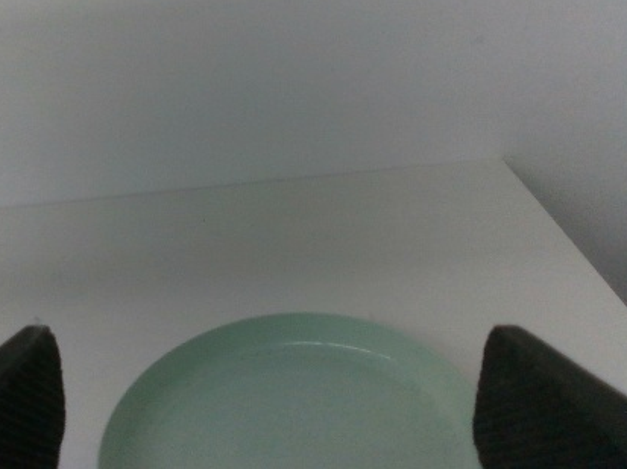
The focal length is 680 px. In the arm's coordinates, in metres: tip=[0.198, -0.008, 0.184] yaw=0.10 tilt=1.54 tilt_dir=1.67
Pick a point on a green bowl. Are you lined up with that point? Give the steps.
Green bowl: pixel (292, 390)
Spot straight below the gripper: below the image
Error right in the image ~ 0.006 m
Error up in the image ~ 0.217 m
Image right, in the arm's axes = (cos(yaw), sin(yaw)) = (cos(0.10), sin(0.10)) = (0.995, 0.100)
Image up, in the arm's axes = (-sin(yaw), cos(yaw)) = (-0.100, 0.995)
Move = error right * image right + error up * image up = 0.006 * (0.995, 0.100) + 0.217 * (-0.100, 0.995) = (-0.016, 0.217) m
New position = tip + move = (0.198, -0.008) + (-0.016, 0.217) = (0.182, 0.209) m
Length of the move = sqrt((-0.016)**2 + 0.217**2) = 0.218 m
Lined up (within 0.02 m)? 0.218 >= 0.02, so no
